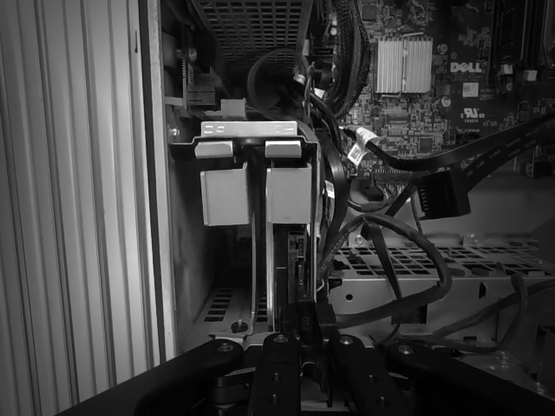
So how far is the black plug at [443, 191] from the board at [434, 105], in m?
~0.218 meters
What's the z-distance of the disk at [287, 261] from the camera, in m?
~0.171 meters
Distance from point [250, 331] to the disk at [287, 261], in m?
~0.056 meters
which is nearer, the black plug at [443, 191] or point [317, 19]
the black plug at [443, 191]
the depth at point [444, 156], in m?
~0.168 meters
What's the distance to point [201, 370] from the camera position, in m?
~0.099 meters
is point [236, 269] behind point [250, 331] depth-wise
yes
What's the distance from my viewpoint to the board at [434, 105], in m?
~0.286 meters
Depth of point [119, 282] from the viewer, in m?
~0.325 meters
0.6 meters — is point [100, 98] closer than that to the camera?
yes
